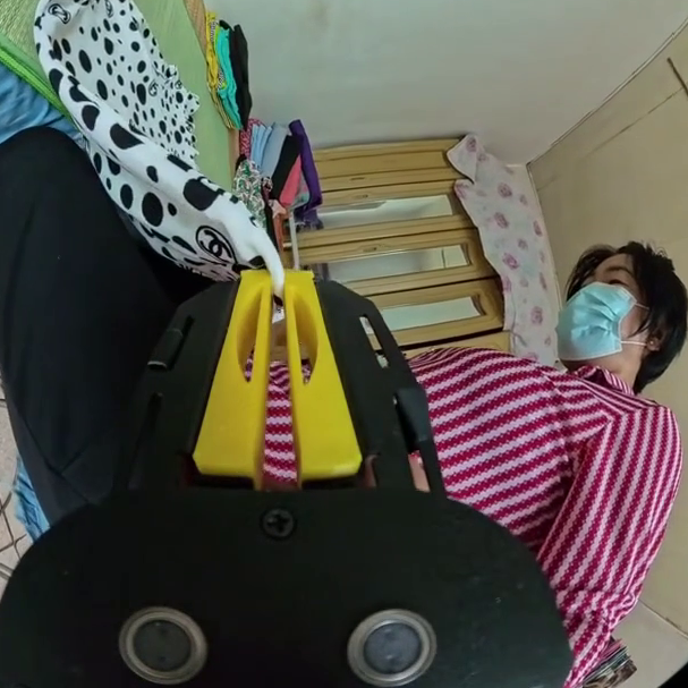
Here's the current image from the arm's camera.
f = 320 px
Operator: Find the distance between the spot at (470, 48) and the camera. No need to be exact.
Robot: 1.3 m
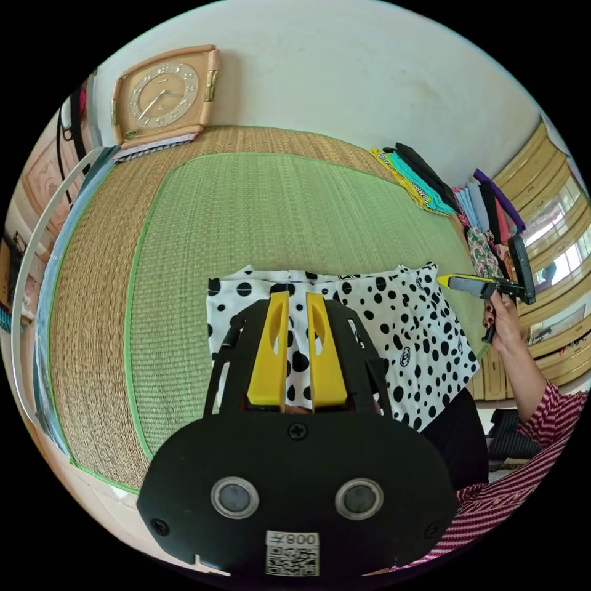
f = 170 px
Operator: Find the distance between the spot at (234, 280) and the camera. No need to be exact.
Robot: 0.3 m
